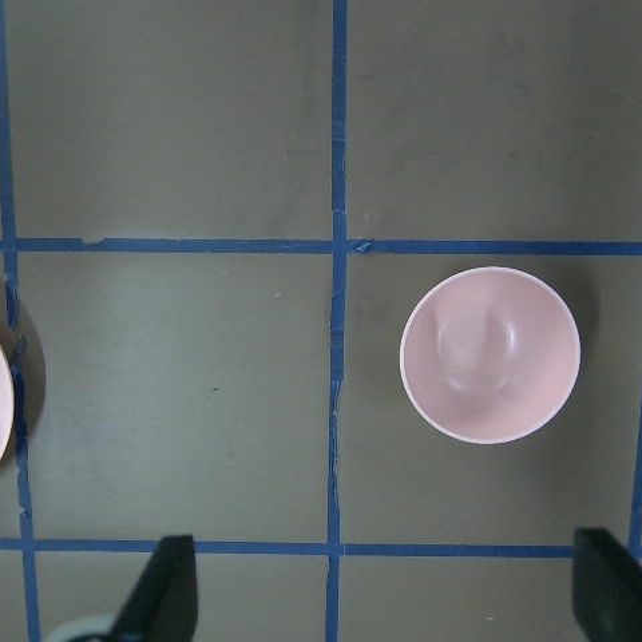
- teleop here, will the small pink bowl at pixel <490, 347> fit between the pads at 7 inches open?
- yes
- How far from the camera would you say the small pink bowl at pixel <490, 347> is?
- I'd say 458 millimeters.
